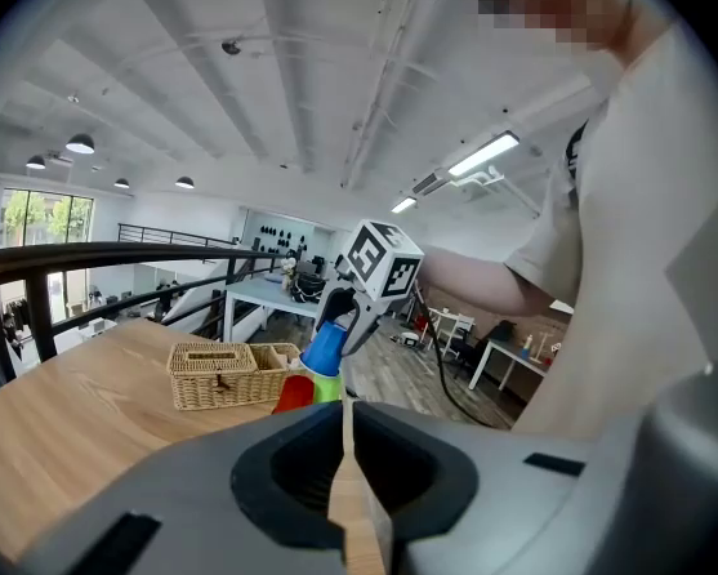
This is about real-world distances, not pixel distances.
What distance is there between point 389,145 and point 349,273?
413.8cm

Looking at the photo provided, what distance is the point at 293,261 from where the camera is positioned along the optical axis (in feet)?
5.440

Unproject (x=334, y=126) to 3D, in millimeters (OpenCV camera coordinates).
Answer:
(-412, -3093, 3189)

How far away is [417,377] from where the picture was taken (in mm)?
2387

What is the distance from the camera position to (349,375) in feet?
6.725

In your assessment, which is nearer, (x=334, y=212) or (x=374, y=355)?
(x=374, y=355)

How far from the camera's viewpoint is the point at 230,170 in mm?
4675

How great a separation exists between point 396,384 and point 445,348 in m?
1.913

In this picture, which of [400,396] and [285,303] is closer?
[285,303]

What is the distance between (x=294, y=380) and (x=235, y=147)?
21.363 ft

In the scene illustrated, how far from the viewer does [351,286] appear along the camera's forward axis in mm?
298

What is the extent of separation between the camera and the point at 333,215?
18.796 ft

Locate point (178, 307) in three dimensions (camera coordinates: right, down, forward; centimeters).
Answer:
(-281.1, 25.3, 232.1)

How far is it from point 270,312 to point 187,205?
198.77 inches

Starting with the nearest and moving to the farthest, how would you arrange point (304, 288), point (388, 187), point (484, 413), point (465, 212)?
point (304, 288), point (484, 413), point (465, 212), point (388, 187)

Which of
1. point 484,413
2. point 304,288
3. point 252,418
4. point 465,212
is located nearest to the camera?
point 252,418

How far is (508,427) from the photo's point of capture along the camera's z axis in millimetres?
1590

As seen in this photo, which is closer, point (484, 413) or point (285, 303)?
point (285, 303)

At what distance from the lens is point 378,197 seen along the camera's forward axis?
19.166 ft

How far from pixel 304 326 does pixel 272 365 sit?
107.96 inches

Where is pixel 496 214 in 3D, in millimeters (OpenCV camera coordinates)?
(2763, -1498, 3430)

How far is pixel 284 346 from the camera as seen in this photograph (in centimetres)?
52.0

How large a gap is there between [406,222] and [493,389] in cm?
515.4
